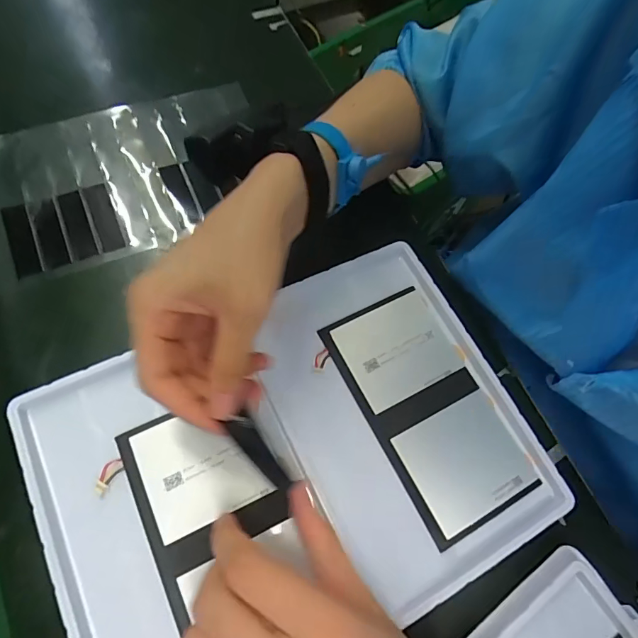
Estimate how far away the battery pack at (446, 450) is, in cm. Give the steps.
Edges: (371, 305), (491, 518)
Real span: about 18.3 cm
Span in pixels = sqrt((491 - 371)^2 + (518 - 305)^2) = 244 px
Focal length: about 430 px
Depth = focal length * real span / span in pixels = 430 * 18.3 / 244 = 32.2 cm
